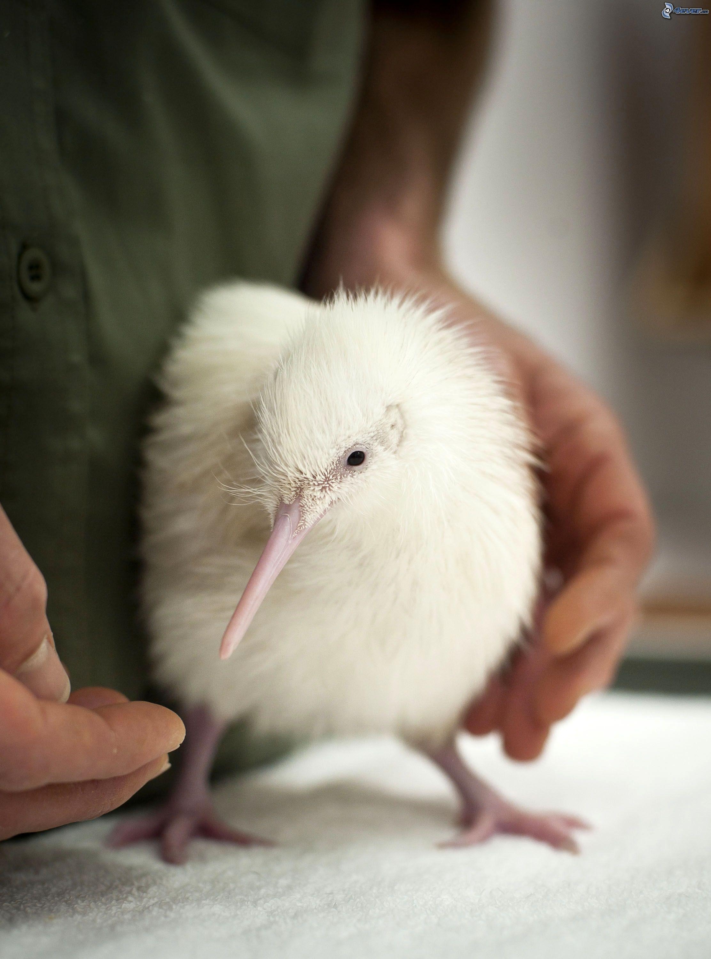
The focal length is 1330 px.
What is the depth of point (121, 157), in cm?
39.5
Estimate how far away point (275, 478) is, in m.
0.359
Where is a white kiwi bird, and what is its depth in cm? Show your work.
Pixel: (355, 527)
Opposite edges: (254, 839), (326, 302)
Size in the image = √((326 - 254)² + (839 - 302)²) = 542 px
Actual size ≈ 15.5 cm
Distance = focal length · actual size / size in the image = 1330 · 15.5 / 542 = 38.0 cm
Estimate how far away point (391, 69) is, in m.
0.549
